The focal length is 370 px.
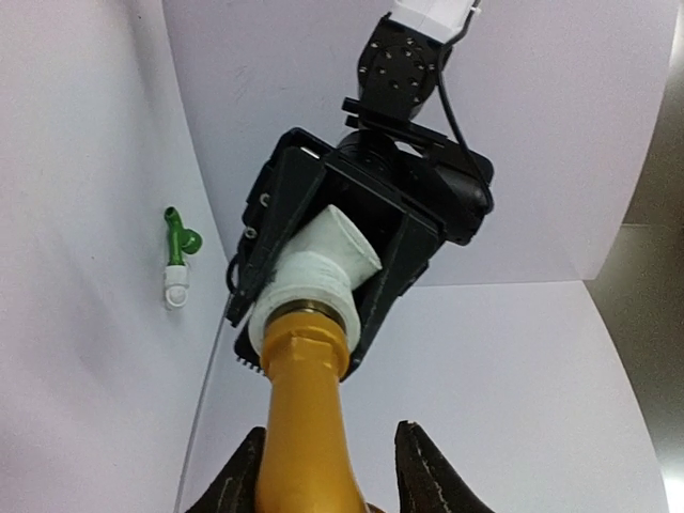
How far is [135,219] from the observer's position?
445mm

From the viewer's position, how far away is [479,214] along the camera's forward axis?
0.25 meters

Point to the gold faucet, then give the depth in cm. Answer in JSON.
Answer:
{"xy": [304, 428], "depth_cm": 7.4}

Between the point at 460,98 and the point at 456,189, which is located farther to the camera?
the point at 460,98

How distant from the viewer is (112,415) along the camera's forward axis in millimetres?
362

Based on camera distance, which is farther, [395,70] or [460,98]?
[460,98]

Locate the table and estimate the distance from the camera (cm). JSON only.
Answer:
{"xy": [107, 341], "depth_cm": 37.3}

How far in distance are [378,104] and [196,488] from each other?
64.3cm

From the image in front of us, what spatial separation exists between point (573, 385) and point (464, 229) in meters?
0.63

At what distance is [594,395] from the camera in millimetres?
606

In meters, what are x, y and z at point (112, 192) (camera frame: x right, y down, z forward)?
(-0.272, -0.079, 0.393)

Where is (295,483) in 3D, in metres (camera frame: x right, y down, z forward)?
(-0.007, 0.043, 0.061)

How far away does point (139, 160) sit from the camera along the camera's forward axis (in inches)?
17.75

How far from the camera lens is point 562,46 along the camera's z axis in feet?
1.60

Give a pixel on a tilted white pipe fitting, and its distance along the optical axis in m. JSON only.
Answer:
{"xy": [322, 268], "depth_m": 0.124}

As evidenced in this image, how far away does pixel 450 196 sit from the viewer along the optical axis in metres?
0.24

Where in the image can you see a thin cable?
[448, 106]

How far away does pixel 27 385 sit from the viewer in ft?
0.78

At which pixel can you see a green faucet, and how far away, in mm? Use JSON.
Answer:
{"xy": [175, 237], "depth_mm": 526}

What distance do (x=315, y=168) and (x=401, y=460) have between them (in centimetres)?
11.8

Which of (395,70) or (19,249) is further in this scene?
(19,249)

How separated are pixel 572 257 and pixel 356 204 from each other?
2.806 feet
